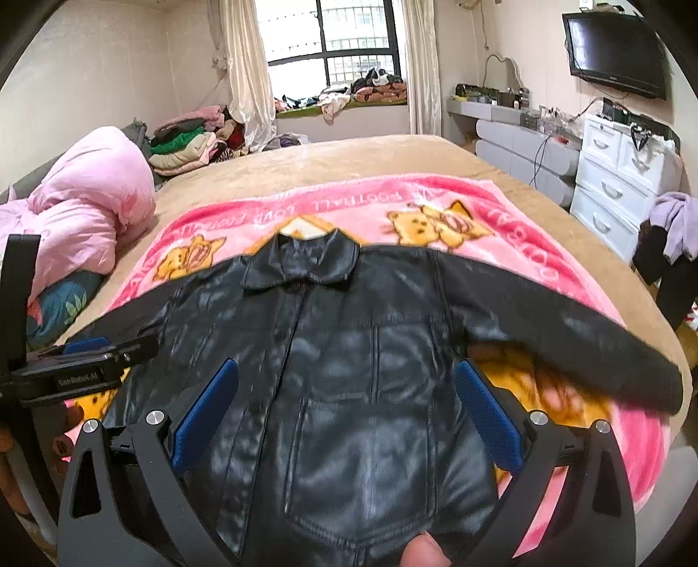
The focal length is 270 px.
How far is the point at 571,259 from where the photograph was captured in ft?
1.195

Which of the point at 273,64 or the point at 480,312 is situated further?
the point at 273,64

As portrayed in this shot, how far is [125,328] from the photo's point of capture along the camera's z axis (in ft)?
1.151

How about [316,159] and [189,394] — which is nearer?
[189,394]

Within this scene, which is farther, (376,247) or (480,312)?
(376,247)

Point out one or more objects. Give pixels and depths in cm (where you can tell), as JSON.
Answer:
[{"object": "tan bed", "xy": [349, 157], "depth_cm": 110.9}, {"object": "window sill", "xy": [374, 104]}]

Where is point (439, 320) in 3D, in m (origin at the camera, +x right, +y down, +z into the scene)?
(0.111, 0.042, 0.309)

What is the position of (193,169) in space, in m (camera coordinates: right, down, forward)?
(-1.182, -0.898, 1.664)

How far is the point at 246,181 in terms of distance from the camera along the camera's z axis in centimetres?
105.3

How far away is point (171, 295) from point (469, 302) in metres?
0.463

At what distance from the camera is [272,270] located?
42.6cm

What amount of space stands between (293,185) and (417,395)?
0.812 meters

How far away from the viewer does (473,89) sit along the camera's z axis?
201.0 cm

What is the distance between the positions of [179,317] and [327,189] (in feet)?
1.775

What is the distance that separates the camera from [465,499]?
0.475ft

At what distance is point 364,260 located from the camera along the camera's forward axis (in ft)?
1.405

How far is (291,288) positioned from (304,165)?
0.884 meters

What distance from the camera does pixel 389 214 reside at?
570 mm
